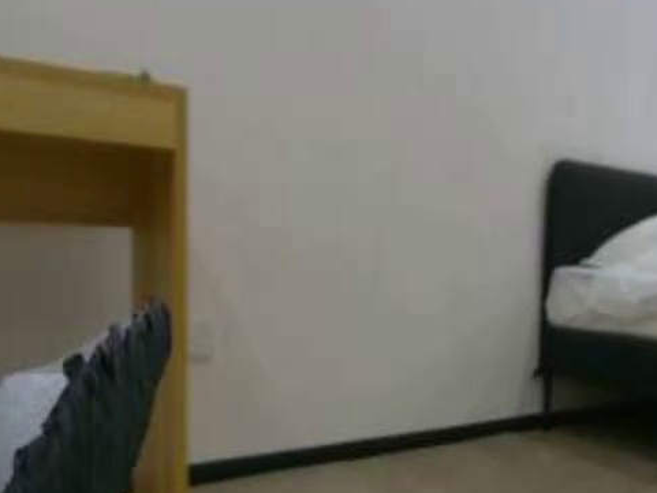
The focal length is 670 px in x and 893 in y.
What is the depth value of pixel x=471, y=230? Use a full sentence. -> From where the picture was taken, pixel x=471, y=230 is about 2.39 m away.
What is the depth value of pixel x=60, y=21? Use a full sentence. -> From where the picture was taken, pixel x=60, y=21 is about 1.77 m away.
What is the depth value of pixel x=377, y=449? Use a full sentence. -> From where the picture was taken, pixel x=377, y=449 is about 2.18 m away.
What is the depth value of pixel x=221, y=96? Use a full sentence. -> From where the picture was taken, pixel x=221, y=96 is about 1.97 m away.
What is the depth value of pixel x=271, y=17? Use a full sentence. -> From where the picture was taken, pixel x=271, y=17 is about 2.04 m away.
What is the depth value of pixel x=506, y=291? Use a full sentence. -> From where the picture was taken, pixel x=506, y=291 is about 2.46 m away.
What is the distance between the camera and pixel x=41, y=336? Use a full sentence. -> The photo places pixel x=41, y=336 at a depth of 1.79 m.
